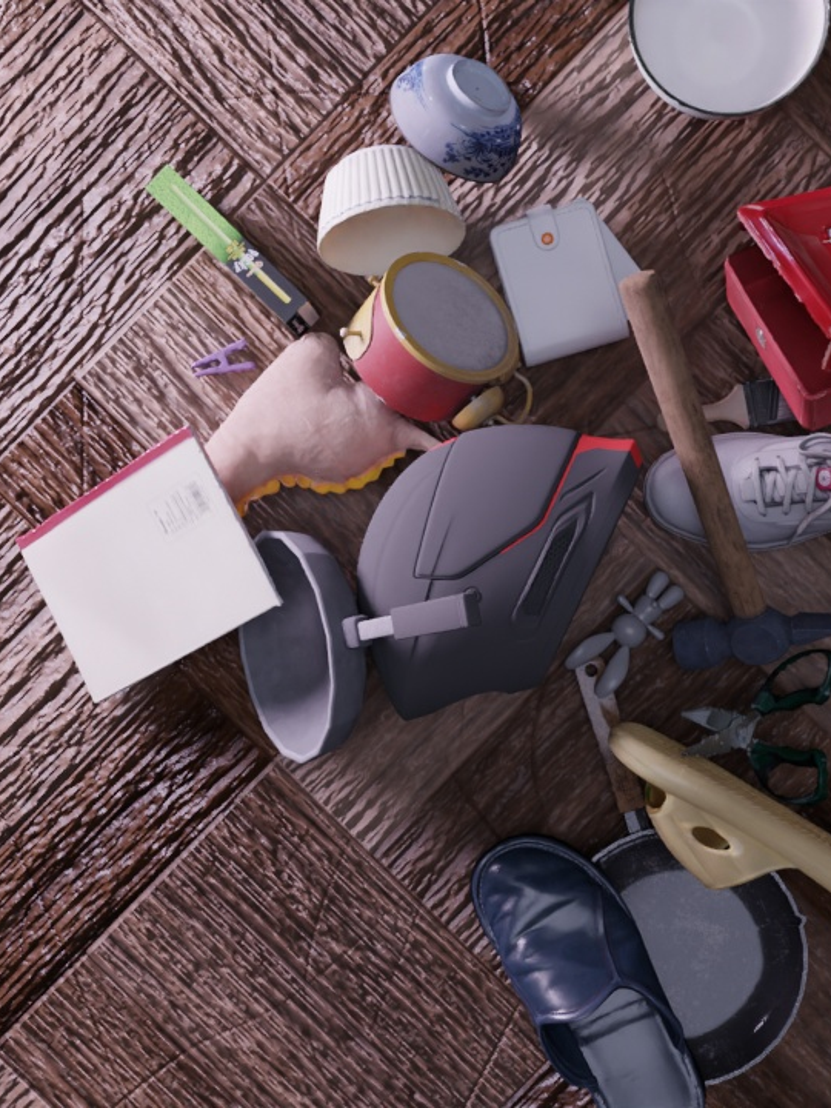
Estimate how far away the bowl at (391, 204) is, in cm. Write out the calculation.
Endpoints: (316, 227), (465, 227)
Physical size: about 11.5 cm
Apparent size = 465 - 316 = 149 px
Focal length: about 1410 px
Depth = focal length * physical size / apparent size = 1410 * 11.5 / 149 = 108.8 cm
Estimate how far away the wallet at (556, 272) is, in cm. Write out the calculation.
Endpoints: (546, 205), (586, 351)
Physical size: about 12.0 cm
Apparent size = sqrt((586 - 546)^2 + (351 - 205)^2) = 151 px
Depth = focal length * physical size / apparent size = 1410 * 12.0 / 151 = 112.1 cm
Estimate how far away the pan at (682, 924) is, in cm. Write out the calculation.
Endpoints: (584, 664), (777, 1046)
Physical size: about 34.4 cm
Apparent size = sqrt((777 - 584)^2 + (1046 - 664)^2) = 428 px
Depth = focal length * physical size / apparent size = 1410 * 34.4 / 428 = 113.3 cm
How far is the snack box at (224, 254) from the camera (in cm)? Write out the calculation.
Endpoints: (154, 176), (312, 327)
Physical size: about 17.1 cm
Apparent size = sqrt((312 - 154)^2 + (327 - 176)^2) = 219 px
Depth = focal length * physical size / apparent size = 1410 * 17.1 / 219 = 110.1 cm
